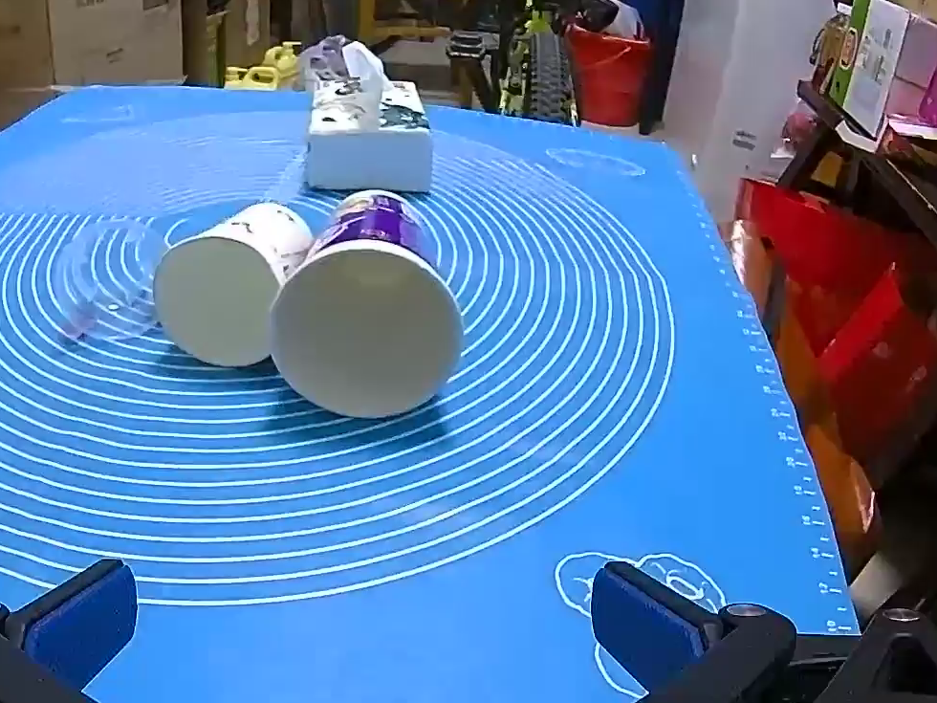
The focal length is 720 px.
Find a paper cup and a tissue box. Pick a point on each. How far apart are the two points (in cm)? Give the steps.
Paper cup: at (363, 323), depth ≈ 29.1 cm
Tissue box: at (353, 151), depth ≈ 48.3 cm
Difference across the image ≈ 14.5 cm
Depth difference = 48.3 − 29.1 = 19.2 cm
Straight-line distance = √(difference across the image² + depth difference²) = √(14.5² + 19.2²) = 24.1 cm
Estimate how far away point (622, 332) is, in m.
0.382
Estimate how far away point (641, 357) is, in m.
0.366
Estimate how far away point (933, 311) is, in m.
0.709
